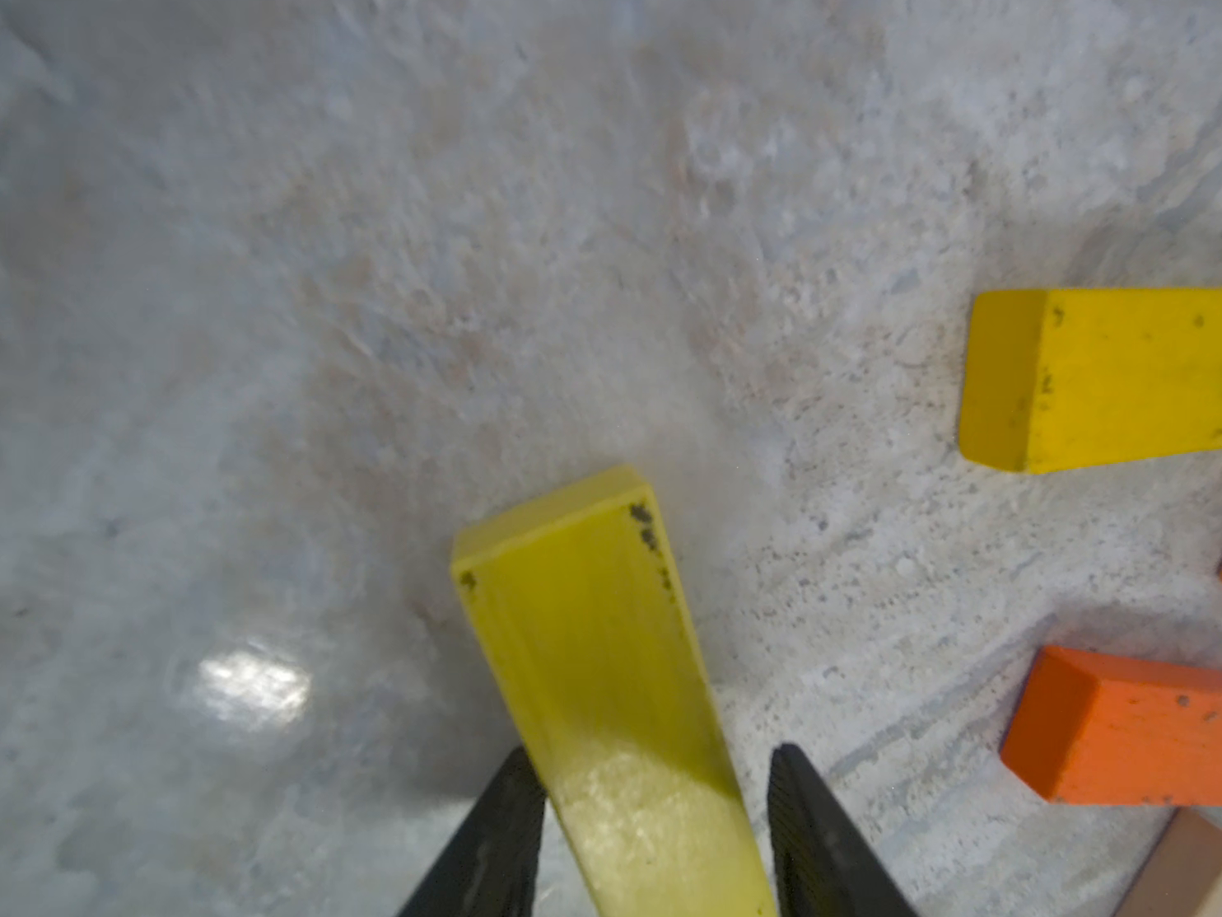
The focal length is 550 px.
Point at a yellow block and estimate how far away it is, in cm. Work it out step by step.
Location: (563, 571)
Edge pixels: (530, 755), (709, 696)
Apparent size = sqrt((709 - 530)^2 + (755 - 696)^2) = 188 px
Real size: about 2.6 cm
Distance = focal length * real size / apparent size = 550 * 2.6 / 188 = 7.6 cm
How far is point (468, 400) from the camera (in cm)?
8.1
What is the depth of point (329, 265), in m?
0.072
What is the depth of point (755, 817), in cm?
11.4
